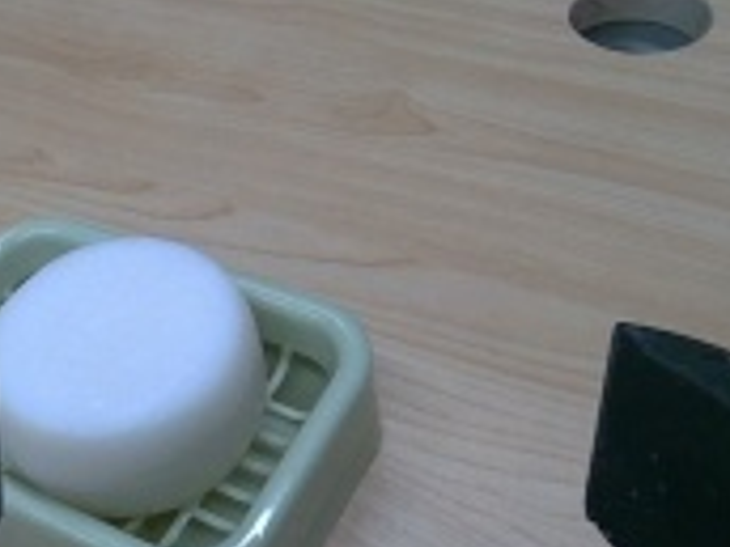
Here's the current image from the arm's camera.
From where the picture was taken, the soap bar at (129, 371) is about 19.7 centimetres away.
The segment joining the point at (532, 31) and the soap bar at (129, 371) has a length of 23.7 centimetres.
From where the picture was taken, the point at (702, 74) is about 34.8 centimetres away.
The point at (248, 82) sits 36.1 centimetres from the camera.
